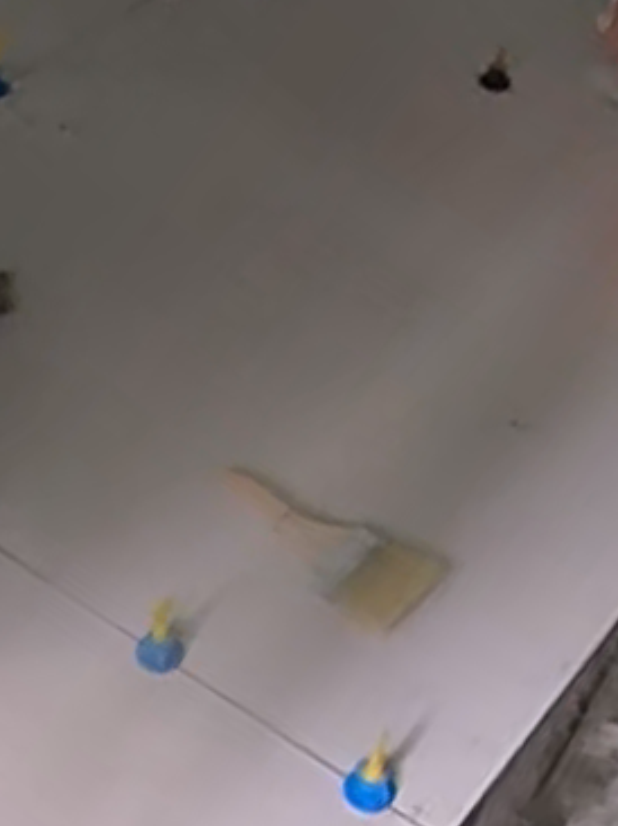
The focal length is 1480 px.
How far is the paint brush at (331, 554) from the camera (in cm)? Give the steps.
Opposite edges: (227, 475), (448, 573)
Real span across the line of sight: about 17.9 cm
Span in pixels = sqrt((448 - 227)^2 + (573 - 475)^2) = 242 px
Distance = focal length * real span / span in pixels = 1480 * 17.9 / 242 = 109.5 cm
